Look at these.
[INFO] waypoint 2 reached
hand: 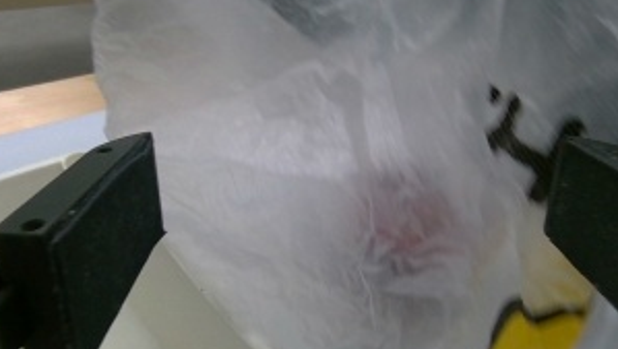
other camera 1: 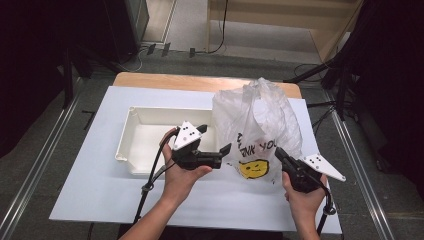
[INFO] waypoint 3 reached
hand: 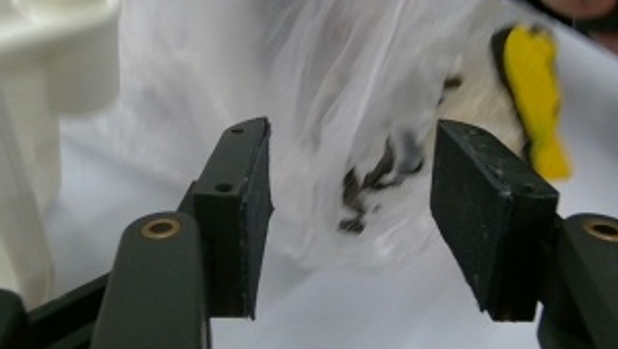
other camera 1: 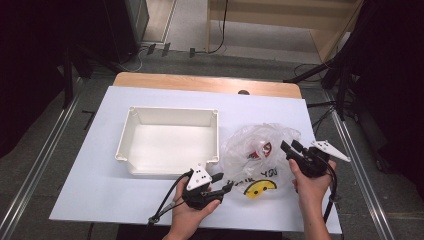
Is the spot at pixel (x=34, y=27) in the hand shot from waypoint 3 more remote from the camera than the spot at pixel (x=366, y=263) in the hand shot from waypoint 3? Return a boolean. false
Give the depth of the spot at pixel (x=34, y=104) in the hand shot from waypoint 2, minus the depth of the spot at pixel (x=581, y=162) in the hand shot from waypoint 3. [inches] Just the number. 7
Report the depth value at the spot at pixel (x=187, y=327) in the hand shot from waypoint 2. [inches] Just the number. 8
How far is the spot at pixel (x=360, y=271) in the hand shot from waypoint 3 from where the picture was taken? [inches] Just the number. 6
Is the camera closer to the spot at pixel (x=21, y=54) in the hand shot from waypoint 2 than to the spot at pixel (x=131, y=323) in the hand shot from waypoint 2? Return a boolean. false
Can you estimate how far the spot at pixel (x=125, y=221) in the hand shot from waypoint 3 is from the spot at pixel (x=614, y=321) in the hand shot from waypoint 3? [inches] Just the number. 5
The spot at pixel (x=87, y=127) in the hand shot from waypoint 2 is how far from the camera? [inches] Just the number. 15
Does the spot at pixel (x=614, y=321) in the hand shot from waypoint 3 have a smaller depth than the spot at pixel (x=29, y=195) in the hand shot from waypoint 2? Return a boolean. true
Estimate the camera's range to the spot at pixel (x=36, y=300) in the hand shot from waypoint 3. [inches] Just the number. 4
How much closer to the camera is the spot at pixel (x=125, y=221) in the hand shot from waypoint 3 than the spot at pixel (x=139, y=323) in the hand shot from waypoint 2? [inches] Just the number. 4
